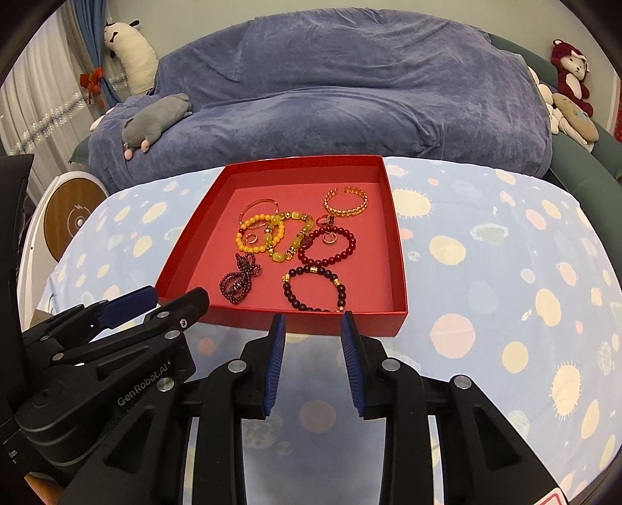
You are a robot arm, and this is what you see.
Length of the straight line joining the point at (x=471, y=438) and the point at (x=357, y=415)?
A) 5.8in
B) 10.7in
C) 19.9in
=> A) 5.8in
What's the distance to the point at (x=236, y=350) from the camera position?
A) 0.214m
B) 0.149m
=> A) 0.214m
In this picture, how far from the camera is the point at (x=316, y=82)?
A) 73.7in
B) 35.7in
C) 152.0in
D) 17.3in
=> B) 35.7in
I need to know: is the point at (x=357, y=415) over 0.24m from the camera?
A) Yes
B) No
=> B) No
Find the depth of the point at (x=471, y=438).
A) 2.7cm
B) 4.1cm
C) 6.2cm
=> B) 4.1cm
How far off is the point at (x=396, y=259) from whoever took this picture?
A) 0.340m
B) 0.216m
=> B) 0.216m
